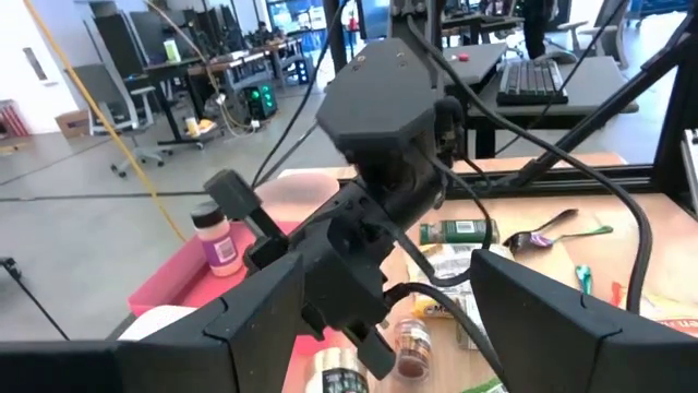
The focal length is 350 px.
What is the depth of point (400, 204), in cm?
24.0
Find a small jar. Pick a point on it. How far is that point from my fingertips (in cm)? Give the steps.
Where the fingertips would meet: pixel (384, 261), depth ~ 11.0 cm
Small jar: pixel (212, 224), depth ~ 50.8 cm
Forward = object depth - fingertip depth = 50.8 - 11.0 = 39.8 cm
Right of the fingertips ~ -21.1 cm
Down from the fingertips ~ 1.6 cm
Straight-line distance = sqrt(forward**2 + right**2 + down**2) = sqrt(39.8**2 + (-21.1)**2 + 1.6**2) = 45.1 cm
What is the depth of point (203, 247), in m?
0.53
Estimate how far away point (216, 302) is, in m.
0.07
